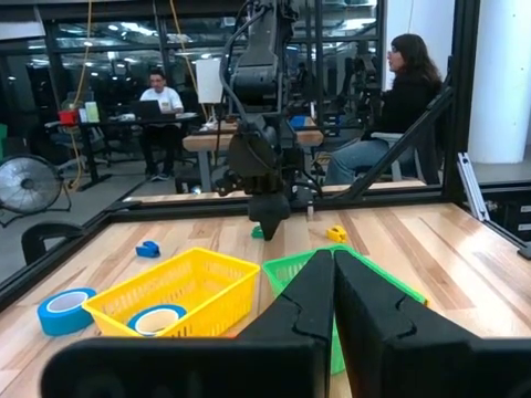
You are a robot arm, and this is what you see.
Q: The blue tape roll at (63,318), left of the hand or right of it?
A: For the blue tape roll at (63,318), it's left.
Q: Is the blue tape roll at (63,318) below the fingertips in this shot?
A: Yes.
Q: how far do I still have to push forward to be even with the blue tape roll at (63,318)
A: 228 millimetres from the fingertips.
